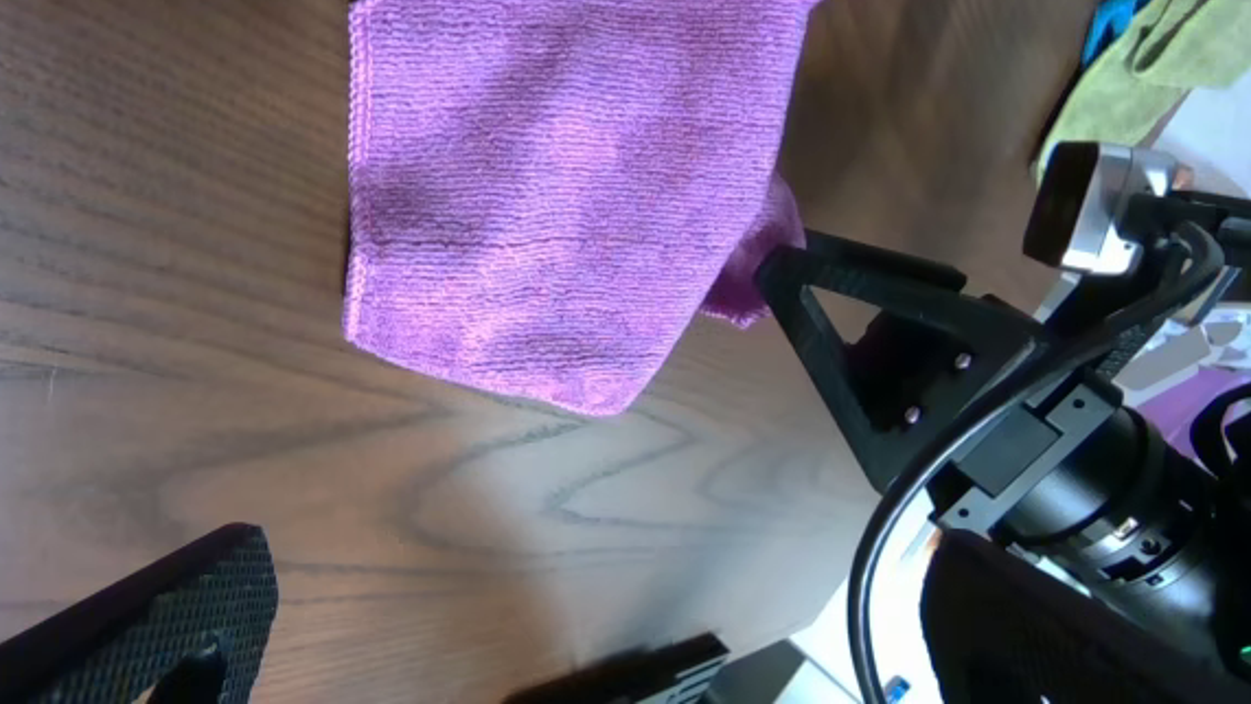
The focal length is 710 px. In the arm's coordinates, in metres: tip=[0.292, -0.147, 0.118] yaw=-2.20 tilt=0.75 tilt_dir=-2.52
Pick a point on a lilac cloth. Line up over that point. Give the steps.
Lilac cloth: pixel (577, 42)
Going straight down, the gripper lands at: (229, 191)
Offset right in the picture ≈ 0.095 m
Offset up in the picture ≈ 0.020 m
Picture right, in the arm's axes = (cos(yaw), sin(yaw)) = (cos(-2.20), sin(-2.20)) = (-0.589, -0.808)
Picture up, in the arm's axes = (-sin(yaw), cos(yaw)) = (0.808, -0.589)
Move = offset right · picture right + offset up · picture up = 0.095 · (-0.589, -0.808) + 0.020 · (0.808, -0.589) = (-0.040, -0.089) m
Goal = tip + move = (0.292, -0.147) + (-0.040, -0.089) = (0.252, -0.236) m
Length of the move = √((-0.040)² + (-0.089)²) = 0.098 m
Already lined up (within 0.02 m)? 0.098 ≥ 0.02, so no
